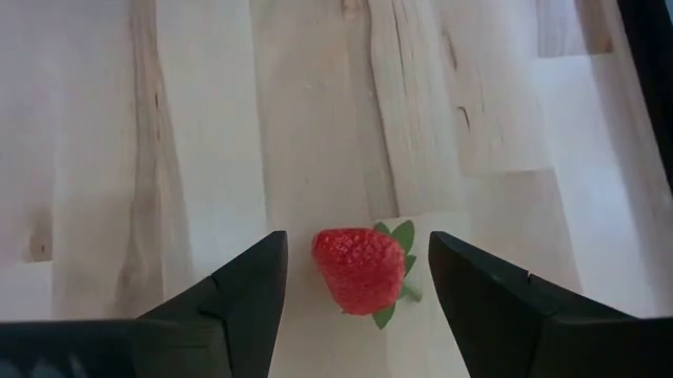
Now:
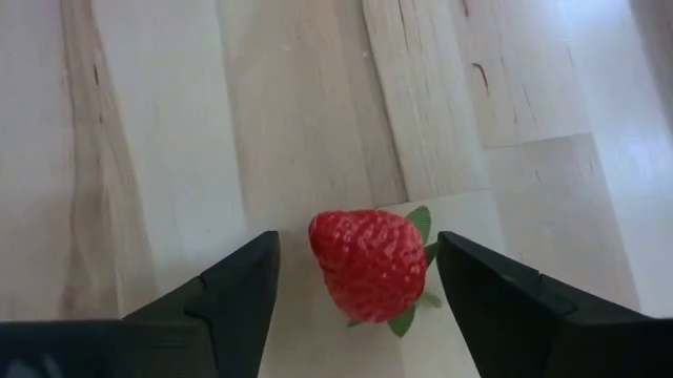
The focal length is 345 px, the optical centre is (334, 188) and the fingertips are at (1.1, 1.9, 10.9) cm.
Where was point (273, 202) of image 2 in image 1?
[291, 211]
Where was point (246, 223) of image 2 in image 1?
[268, 226]
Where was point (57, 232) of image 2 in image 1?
[118, 223]
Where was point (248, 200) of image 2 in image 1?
[270, 208]
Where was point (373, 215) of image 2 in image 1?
[364, 234]
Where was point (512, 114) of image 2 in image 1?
[487, 149]
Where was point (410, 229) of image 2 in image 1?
[394, 245]
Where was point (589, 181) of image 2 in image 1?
[548, 207]
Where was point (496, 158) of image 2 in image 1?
[473, 184]
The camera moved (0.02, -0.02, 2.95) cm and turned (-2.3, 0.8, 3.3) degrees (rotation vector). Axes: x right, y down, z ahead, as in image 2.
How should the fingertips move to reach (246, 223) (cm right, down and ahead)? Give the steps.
Same point in image 1: (268, 226)
Lens distortion: small
With the camera's turn undone = (268, 226) rotated by (2.3, -0.8, -3.3) degrees = (265, 216)
Disparity in x = 265 - 246 = 19 px
Pixels from centre = 265 - 334 = -69 px
Depth = (focal length × move right - pixels from centre × move ahead) / disparity = (345 × 0.02 - (-69) × 2.95) / 19 = (6.9 - (-203.55)) / 19 = 210.45 / 19 = 11.1 cm
Right of the camera = (x - centre x) × depth / focal length = (246 - 334) × 11.1 / 345 = -2.8 cm
Down from the camera = (y - centre y) × depth / focal length = (223 - 188) × 11.1 / 345 = 1.1 cm
Offset = (right, down, depth) - fingertips = (-2.8, 1.1, 11.1) - (1.1, 1.9, 10.9) = (-3.9, -0.8, 0.2) cm
Between the fingers? maybe
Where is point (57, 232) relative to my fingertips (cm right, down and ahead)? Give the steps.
Same point in image 1: (118, 223)
Lens distortion: small
With the camera's turn undone = (118, 223) rotated by (2.3, -0.8, -3.3) degrees = (114, 222)
Disparity in x = 114 - 57 = 57 px
Pixels from centre = 114 - 334 = -220 px
Depth = (focal length × move right - pixels from centre × move ahead) / disparity = (345 × 0.02 - (-220) × 2.95) / 57 = (6.9 - (-649)) / 57 = 655.9 / 57 = 11.5 cm
Right of the camera ≈ -9.4 cm
Down from the camera ≈ 1.5 cm
Offset = (right, down, depth) - fingertips = (-9.4, 1.5, 11.5) - (1.1, 1.9, 10.9) = (-10.5, -0.4, 0.6) cm
Between the fingers? no
